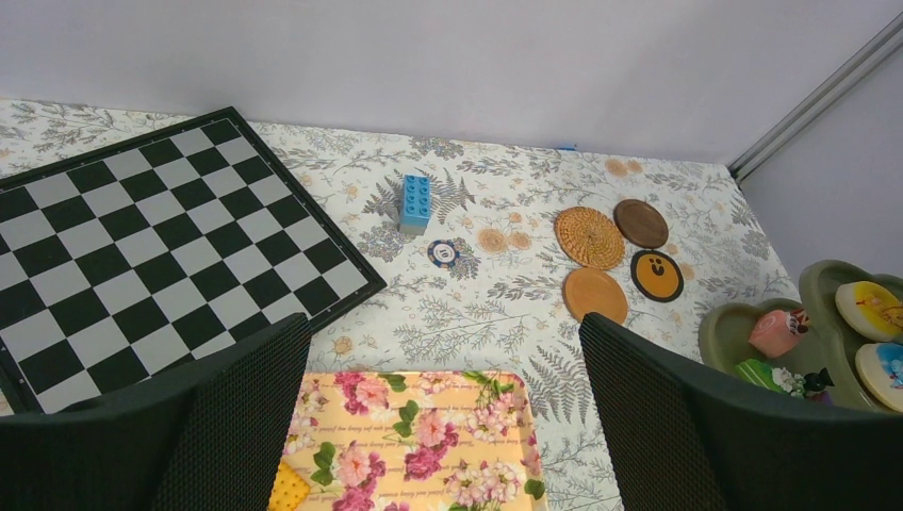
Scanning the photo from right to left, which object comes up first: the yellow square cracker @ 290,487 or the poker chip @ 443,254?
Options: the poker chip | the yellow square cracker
the poker chip

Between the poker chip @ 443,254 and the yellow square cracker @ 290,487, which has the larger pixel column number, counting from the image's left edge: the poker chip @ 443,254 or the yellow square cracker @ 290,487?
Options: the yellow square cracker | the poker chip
the poker chip

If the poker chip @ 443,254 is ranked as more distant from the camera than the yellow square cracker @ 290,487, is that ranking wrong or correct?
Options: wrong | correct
correct

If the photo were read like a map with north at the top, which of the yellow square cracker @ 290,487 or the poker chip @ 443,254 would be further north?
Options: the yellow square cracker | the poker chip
the poker chip

